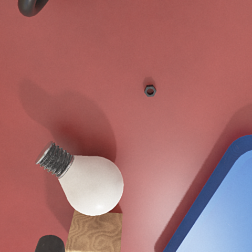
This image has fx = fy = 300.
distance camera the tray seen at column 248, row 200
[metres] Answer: Its depth is about 0.332 m.
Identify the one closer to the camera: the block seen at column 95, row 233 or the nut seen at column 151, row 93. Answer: The nut is closer to the camera.
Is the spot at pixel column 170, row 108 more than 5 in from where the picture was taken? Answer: Yep
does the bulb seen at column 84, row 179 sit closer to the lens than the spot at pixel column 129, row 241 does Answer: Yep
